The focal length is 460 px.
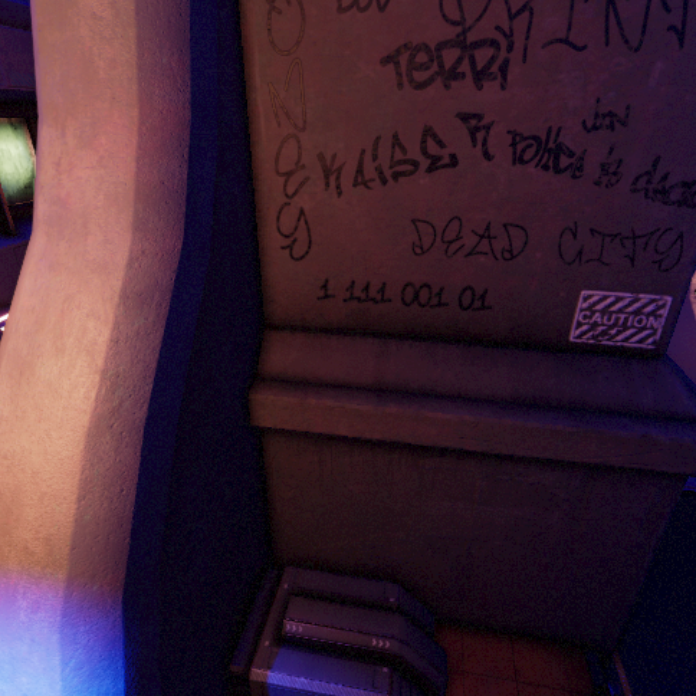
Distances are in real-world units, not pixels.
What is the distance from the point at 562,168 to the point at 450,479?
12.1ft

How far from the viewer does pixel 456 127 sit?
4.35m

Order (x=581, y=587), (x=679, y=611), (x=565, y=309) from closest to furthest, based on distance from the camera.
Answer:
(x=565, y=309), (x=581, y=587), (x=679, y=611)

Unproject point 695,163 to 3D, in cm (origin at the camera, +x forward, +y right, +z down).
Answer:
(413, 318, -170)

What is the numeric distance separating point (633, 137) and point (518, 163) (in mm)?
1005

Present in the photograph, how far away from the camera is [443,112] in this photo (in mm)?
4317

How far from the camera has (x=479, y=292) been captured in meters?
5.03

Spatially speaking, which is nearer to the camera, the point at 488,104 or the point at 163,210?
the point at 163,210

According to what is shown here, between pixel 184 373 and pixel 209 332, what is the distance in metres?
0.93

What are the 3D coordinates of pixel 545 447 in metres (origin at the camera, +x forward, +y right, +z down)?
(4.93, 2.13, 1.07)

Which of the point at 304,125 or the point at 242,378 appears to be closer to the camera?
the point at 304,125

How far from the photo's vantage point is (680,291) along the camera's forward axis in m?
4.65

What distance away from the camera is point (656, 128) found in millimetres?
4069

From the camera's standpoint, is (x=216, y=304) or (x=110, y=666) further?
(x=216, y=304)

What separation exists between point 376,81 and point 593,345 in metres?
3.58

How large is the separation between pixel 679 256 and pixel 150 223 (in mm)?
4829

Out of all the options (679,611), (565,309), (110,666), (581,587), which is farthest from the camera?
(679,611)

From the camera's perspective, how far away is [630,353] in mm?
5042

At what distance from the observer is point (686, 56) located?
3805 mm

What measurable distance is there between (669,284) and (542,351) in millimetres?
1390

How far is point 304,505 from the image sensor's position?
250 inches

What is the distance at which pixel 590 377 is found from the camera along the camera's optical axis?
5027 millimetres

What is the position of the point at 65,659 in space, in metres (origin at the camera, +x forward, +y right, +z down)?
(2.74, -1.65, 1.82)
